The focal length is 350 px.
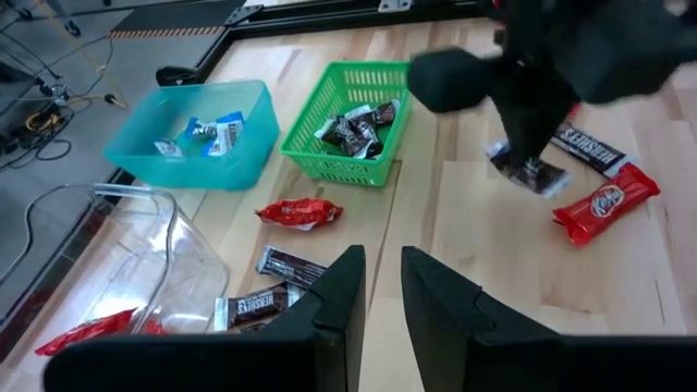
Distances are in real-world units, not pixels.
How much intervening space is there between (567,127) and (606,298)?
0.566 ft

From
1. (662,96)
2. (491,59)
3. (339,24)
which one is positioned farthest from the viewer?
(339,24)

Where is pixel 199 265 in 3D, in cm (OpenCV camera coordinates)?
(-15.8, 6.9, 36.7)

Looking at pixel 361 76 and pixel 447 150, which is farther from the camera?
pixel 361 76

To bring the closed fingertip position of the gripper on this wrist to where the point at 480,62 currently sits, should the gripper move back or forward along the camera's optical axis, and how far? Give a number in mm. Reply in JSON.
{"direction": "forward", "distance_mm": 112}

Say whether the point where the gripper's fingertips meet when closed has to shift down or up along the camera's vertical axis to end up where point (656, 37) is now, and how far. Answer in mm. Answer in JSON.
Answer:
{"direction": "up", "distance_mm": 96}

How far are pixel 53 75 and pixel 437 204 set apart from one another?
3.57m

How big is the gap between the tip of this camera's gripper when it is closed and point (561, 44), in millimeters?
182

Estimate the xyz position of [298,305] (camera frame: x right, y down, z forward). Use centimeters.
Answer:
(-1.0, 2.0, 6.8)

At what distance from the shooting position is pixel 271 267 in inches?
13.01

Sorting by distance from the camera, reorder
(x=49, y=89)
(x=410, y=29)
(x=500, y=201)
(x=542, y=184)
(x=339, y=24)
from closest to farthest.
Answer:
(x=542, y=184), (x=500, y=201), (x=410, y=29), (x=339, y=24), (x=49, y=89)

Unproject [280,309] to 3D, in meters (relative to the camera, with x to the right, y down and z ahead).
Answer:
(-0.063, 0.097, 0.310)

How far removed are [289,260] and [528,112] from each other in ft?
0.77

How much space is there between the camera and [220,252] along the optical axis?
37.1 centimetres

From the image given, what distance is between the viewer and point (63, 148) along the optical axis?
7.314ft

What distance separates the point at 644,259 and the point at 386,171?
225 mm

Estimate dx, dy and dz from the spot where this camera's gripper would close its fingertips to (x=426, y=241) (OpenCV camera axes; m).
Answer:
(0.058, 0.019, 0.214)

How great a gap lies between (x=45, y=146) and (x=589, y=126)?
2997mm

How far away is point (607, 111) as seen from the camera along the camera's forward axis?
1.186ft

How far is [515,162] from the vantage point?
28.9 centimetres

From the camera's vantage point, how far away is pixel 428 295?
7.8cm

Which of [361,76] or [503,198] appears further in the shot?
[361,76]

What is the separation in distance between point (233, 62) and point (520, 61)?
1.648 feet

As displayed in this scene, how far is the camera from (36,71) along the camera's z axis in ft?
9.27

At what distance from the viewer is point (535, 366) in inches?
1.65

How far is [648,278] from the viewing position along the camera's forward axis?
0.861 ft
